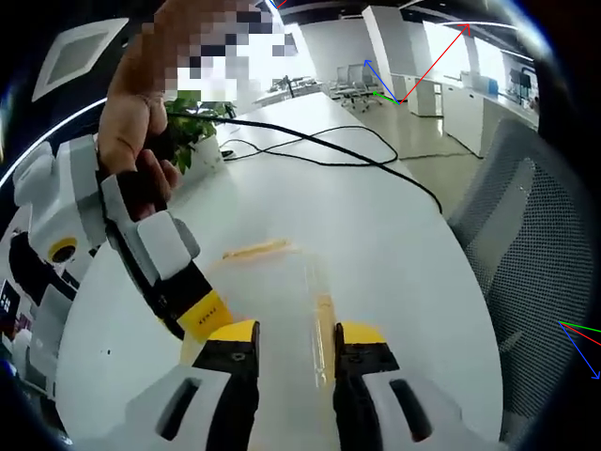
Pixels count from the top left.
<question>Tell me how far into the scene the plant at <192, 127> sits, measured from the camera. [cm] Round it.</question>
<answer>The photo places the plant at <192, 127> at a depth of 46 centimetres.</answer>
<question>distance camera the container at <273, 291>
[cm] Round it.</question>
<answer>The container at <273, 291> has a depth from the camera of 22 centimetres.</answer>
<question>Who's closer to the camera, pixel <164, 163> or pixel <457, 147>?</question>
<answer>Of pixel <457, 147> and pixel <164, 163>, the one nearer the lens is pixel <164, 163>.</answer>
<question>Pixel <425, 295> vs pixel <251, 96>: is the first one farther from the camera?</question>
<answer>no</answer>
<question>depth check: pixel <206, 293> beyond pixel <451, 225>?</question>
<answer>no</answer>
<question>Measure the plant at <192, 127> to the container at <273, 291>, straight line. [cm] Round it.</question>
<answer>The distance from the plant at <192, 127> to the container at <273, 291> is 52 centimetres.</answer>
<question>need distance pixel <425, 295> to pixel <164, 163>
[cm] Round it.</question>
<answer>The distance separating pixel <425, 295> and pixel <164, 163> is roughly 27 centimetres.</answer>
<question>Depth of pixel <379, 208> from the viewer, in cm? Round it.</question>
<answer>Pixel <379, 208> is at a depth of 27 centimetres.</answer>
